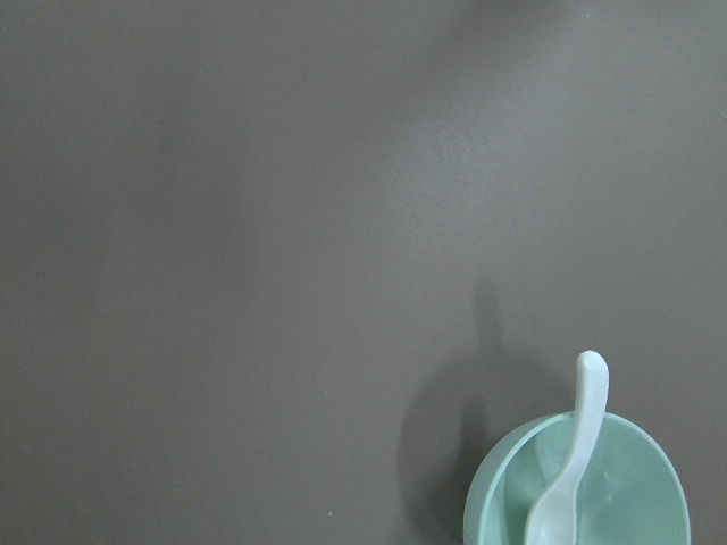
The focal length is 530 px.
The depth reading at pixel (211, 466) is 279 mm.
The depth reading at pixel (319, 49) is 331 mm.
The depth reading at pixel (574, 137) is 379 mm.
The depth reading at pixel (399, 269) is 325 mm.
